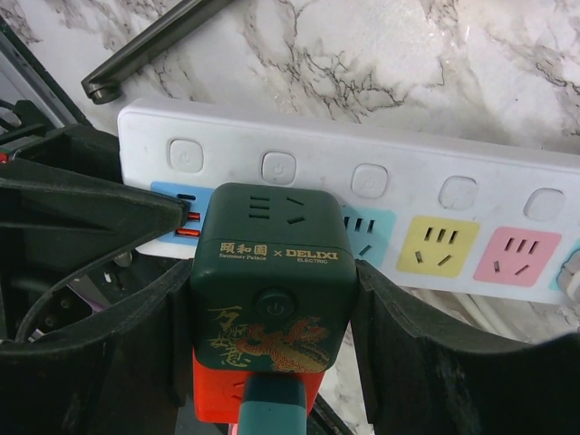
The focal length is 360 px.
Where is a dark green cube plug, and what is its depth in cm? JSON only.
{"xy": [275, 283], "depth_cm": 11.4}
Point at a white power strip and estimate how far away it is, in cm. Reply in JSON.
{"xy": [451, 215], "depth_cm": 17.0}
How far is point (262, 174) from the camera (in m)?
0.162
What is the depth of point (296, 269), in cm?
11.4
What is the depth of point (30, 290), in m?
0.177
